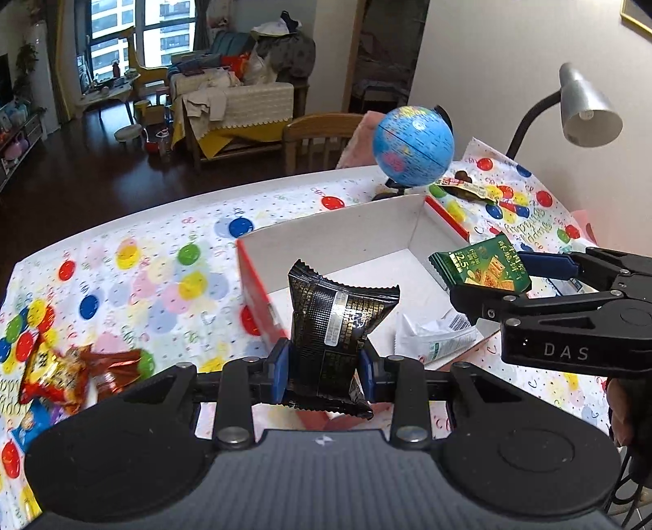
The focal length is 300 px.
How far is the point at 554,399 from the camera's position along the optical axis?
1.040 ft

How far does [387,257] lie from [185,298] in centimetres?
30.5

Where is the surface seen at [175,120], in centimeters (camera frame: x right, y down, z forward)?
(-101.4, -103.1, 172.8)

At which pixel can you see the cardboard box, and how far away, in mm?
(367, 241), 428 mm

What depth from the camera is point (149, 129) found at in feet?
7.212

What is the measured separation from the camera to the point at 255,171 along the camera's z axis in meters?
1.935

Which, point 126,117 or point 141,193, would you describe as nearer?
point 141,193

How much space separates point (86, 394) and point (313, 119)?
84.1cm

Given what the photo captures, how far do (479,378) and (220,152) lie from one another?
2111mm

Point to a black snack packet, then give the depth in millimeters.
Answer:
(338, 322), 134 millimeters

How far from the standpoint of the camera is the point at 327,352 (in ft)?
0.438

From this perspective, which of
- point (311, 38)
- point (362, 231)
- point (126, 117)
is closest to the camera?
point (362, 231)

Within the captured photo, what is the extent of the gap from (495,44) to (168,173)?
6.813ft

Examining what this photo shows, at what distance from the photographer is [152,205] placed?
165.7 centimetres

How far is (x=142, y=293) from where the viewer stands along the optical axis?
373 millimetres

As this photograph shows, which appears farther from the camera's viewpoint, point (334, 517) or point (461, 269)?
point (461, 269)

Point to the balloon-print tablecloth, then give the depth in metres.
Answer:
[163, 261], 0.417 metres

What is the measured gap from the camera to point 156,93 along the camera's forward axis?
3048 mm

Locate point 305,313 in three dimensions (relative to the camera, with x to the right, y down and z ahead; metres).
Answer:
(-0.008, 0.019, 0.137)

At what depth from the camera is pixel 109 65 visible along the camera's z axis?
2760mm
